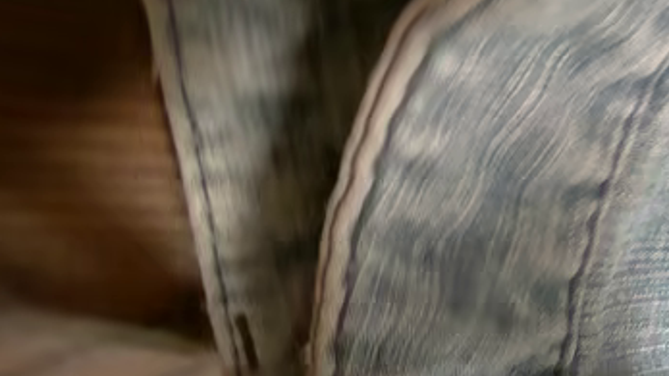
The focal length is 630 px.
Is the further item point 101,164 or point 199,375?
point 199,375

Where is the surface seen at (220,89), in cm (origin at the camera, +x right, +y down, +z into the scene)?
(-1.4, -1.3, 8.6)

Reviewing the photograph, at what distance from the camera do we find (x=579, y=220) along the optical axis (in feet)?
0.30

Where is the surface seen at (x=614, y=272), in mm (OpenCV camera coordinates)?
(46, 14, 96)

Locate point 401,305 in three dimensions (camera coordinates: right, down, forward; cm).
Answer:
(1.0, 1.7, 8.8)

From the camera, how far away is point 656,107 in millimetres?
88

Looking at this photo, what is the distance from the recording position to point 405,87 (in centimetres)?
7.7

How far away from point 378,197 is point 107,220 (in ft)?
0.13

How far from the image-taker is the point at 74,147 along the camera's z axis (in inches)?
3.52

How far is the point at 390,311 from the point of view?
0.09 meters

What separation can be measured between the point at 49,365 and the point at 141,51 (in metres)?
0.05

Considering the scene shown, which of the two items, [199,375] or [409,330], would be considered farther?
[199,375]

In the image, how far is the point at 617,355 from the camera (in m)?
0.10

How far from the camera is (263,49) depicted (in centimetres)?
8.4

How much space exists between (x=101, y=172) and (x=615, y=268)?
0.08 m

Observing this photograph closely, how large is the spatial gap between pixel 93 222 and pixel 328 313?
3.6cm

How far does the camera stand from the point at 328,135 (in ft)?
0.29

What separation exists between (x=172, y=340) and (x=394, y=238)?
0.05 metres

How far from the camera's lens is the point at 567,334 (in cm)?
9.7

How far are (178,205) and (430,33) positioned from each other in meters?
0.04
